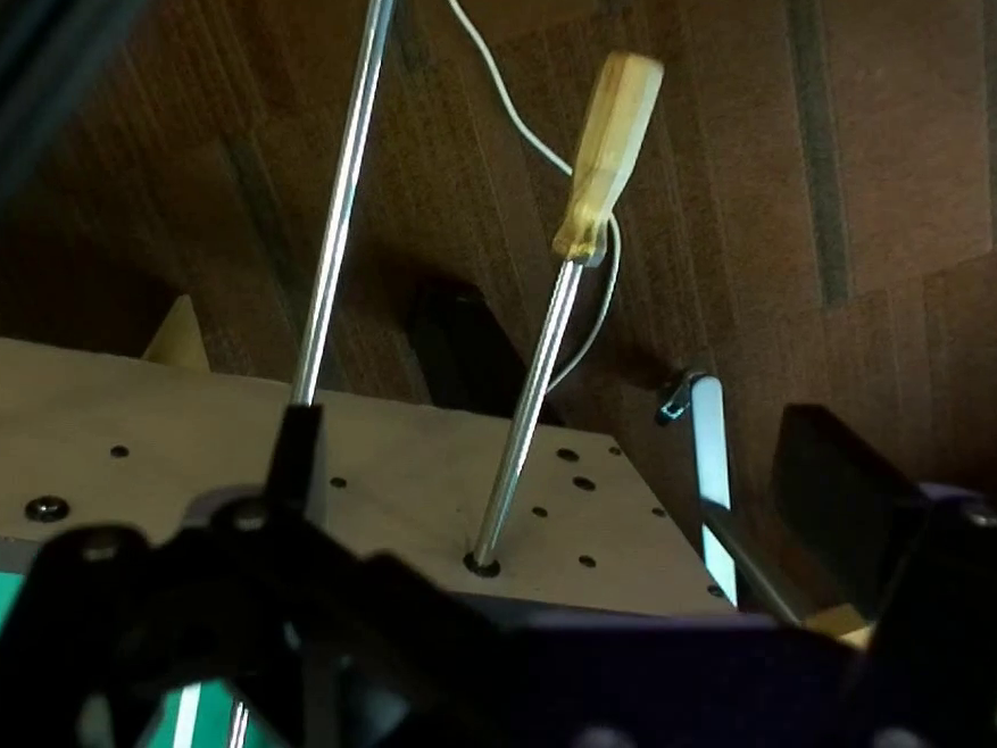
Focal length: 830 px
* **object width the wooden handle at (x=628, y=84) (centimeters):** 3.3
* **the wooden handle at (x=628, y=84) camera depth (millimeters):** 471
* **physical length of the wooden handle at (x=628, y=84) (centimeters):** 12.0
